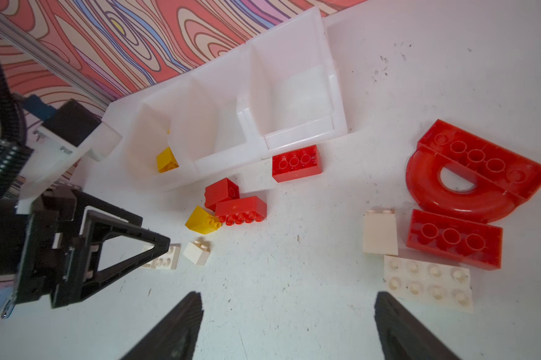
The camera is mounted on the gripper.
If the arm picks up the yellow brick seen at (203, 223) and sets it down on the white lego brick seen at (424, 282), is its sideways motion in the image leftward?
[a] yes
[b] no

b

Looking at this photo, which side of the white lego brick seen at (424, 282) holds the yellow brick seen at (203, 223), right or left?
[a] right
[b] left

b

